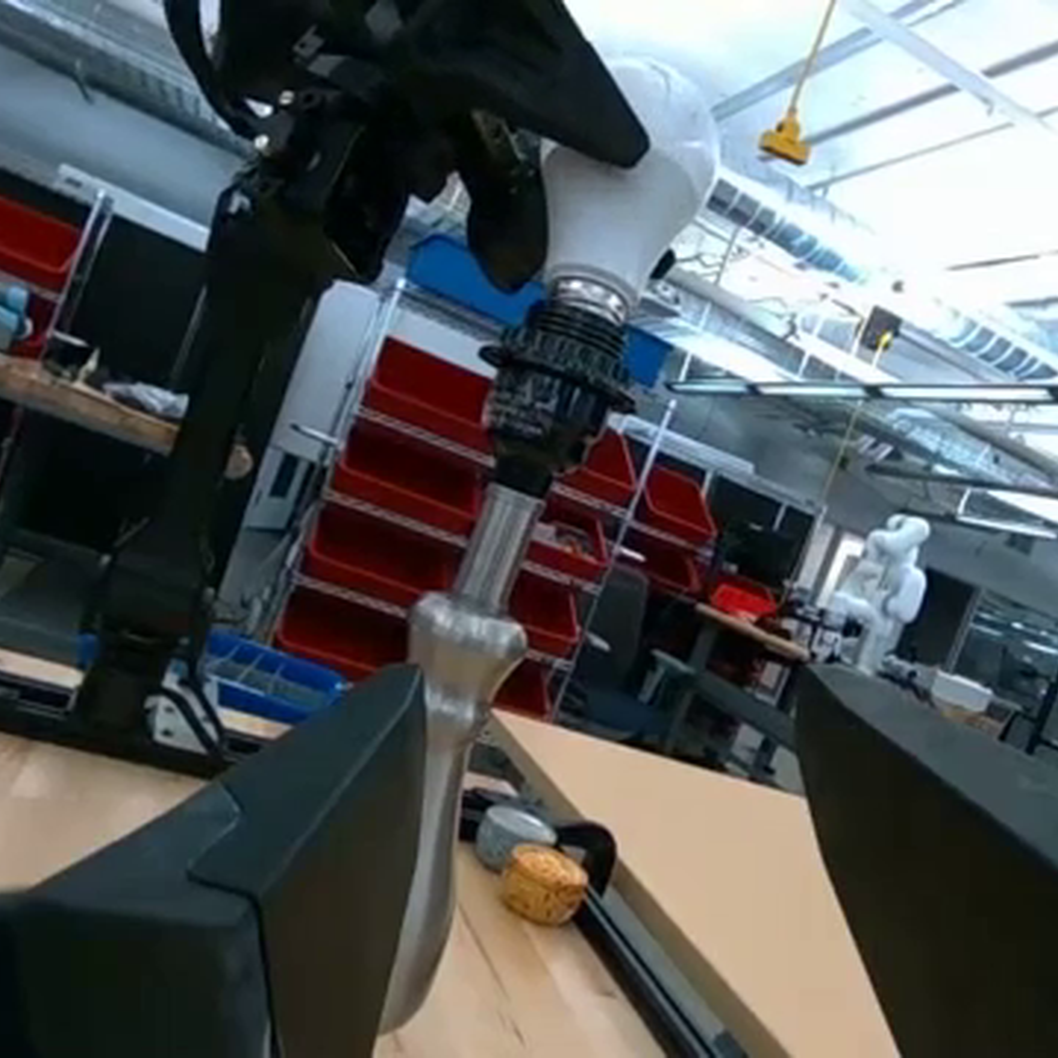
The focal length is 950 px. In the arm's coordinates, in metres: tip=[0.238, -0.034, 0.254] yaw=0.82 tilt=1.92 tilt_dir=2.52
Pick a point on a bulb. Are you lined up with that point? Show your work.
Bulb: pixel (612, 224)
Spot straight below the gripper: below the picture
Error right in the picture ~ -0.023 m
Error up in the picture ~ 0.190 m
Picture right, in the arm's axes = (cos(yaw), sin(yaw)) = (cos(0.82), sin(0.82)) = (0.682, 0.731)
Picture up, in the arm's axes = (-sin(yaw), cos(yaw)) = (-0.731, 0.682)
Move = error right * picture right + error up * picture up = -0.023 * (0.682, 0.731) + 0.190 * (-0.731, 0.682) = (-0.155, 0.113) m
Target = tip + move = (0.238, -0.034) + (-0.155, 0.113) = (0.083, 0.079) m
Distance to move = sqrt((-0.155)**2 + 0.113**2) = 0.192 m
Lined up (within 0.02 m)? 0.192 >= 0.02, so no
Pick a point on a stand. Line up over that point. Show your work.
Stand: pixel (459, 677)
Spot straight below the gripper: below the picture
Error right in the picture ~ -0.021 m
Error up in the picture ~ 0.190 m
Picture right, in the arm's axes = (cos(yaw), sin(yaw)) = (cos(0.82), sin(0.82)) = (0.682, 0.731)
Picture up, in the arm's axes = (-sin(yaw), cos(yaw)) = (-0.731, 0.682)
Move = error right * picture right + error up * picture up = -0.021 * (0.682, 0.731) + 0.190 * (-0.731, 0.682) = (-0.153, 0.114) m
Target = tip + move = (0.238, -0.034) + (-0.153, 0.114) = (0.085, 0.080) m
Distance to move = sqrt((-0.153)**2 + 0.114**2) = 0.191 m
Lined up already (within 0.02 m)? 0.191 >= 0.02, so no
